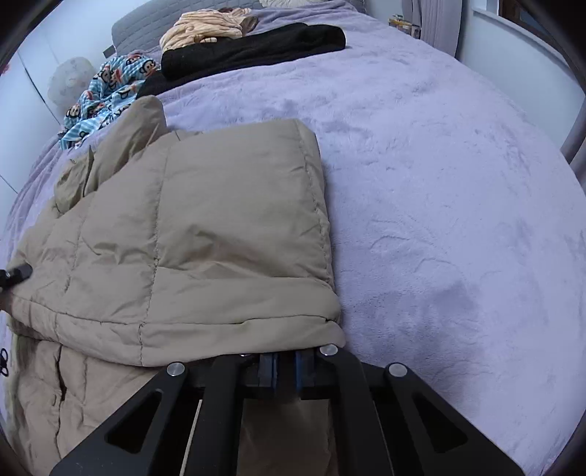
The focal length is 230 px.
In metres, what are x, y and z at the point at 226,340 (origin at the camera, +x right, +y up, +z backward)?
(-0.025, -0.037, -0.084)

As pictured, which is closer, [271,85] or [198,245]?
[198,245]

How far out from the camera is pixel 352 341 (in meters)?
0.11

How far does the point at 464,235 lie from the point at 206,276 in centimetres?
16.7

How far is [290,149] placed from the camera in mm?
130

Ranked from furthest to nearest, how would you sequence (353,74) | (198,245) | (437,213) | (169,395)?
(353,74) > (437,213) > (198,245) > (169,395)

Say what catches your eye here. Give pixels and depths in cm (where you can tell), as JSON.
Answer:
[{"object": "purple bed cover", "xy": [439, 182], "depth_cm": 14.6}, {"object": "black garment", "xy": [256, 51]}, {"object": "blue cartoon-print garment", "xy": [106, 91]}, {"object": "tan garment", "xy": [205, 29]}]

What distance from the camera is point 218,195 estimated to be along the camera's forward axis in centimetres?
11.5

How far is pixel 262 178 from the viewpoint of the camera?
0.12 metres

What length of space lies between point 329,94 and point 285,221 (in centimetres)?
22.3

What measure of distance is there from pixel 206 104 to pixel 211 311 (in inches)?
12.40

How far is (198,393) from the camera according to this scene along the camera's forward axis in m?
0.06

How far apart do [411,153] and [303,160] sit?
0.359ft

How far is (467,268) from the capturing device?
0.371 ft

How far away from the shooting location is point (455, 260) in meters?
0.12

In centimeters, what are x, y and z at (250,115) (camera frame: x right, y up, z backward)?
(-4.3, 16.0, -23.3)

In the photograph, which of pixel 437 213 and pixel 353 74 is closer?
pixel 437 213

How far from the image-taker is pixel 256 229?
0.11 metres
